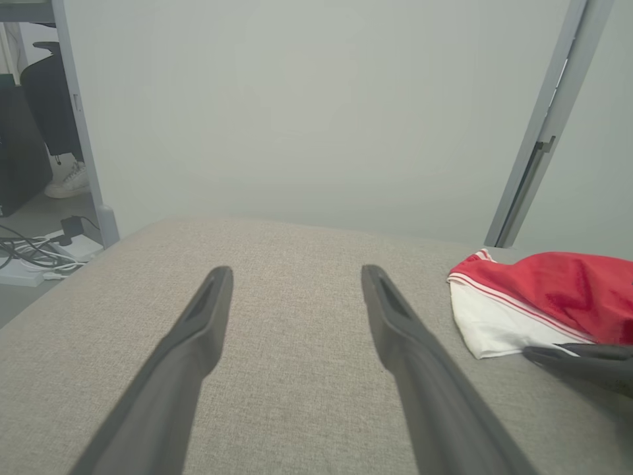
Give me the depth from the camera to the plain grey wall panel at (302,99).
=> 67.3cm.
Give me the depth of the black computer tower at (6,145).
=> 123.1cm.
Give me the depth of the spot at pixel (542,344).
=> 28.3cm.
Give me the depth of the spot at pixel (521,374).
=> 25.6cm.
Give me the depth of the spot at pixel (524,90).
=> 64.5cm.
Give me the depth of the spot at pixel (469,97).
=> 65.6cm.
